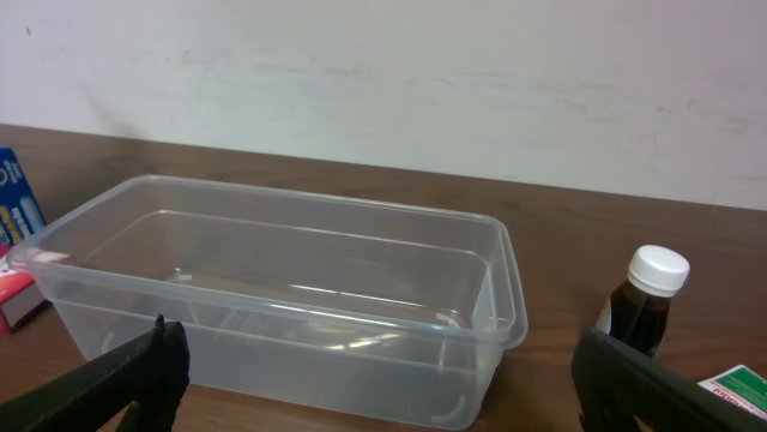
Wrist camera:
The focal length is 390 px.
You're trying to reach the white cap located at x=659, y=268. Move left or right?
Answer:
I'd say right.
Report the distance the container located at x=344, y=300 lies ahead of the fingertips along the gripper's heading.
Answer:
Estimated 21.8 cm.
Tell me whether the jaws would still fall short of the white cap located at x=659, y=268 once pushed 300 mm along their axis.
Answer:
No.
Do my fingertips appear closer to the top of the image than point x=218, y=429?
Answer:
Yes.
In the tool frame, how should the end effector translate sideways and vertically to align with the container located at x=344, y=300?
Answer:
Move 3.4 cm left and 14.7 cm down.
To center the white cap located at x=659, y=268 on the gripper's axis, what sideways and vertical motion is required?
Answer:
It's 17.2 cm right and 5.8 cm down.
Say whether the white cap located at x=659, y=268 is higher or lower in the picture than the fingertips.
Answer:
In the picture, the white cap located at x=659, y=268 appears higher than the fingertips.
